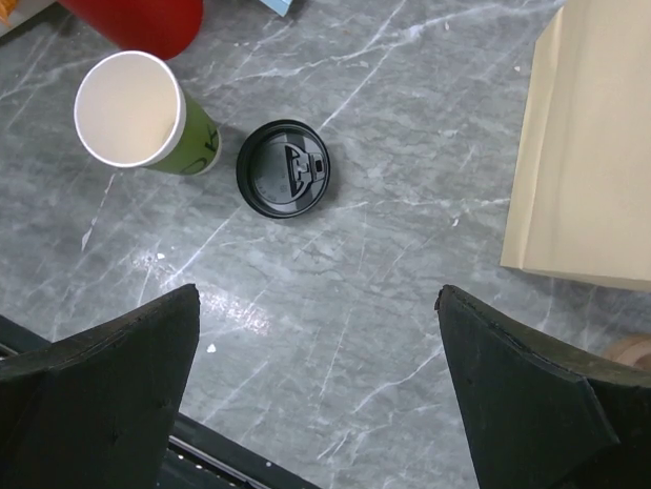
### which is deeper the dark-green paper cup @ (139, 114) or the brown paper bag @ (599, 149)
I'd go with the dark-green paper cup.

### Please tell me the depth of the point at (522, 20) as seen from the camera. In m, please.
0.37 meters.

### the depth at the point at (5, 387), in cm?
That's 6 centimeters.

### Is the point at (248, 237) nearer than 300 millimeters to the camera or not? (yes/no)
no

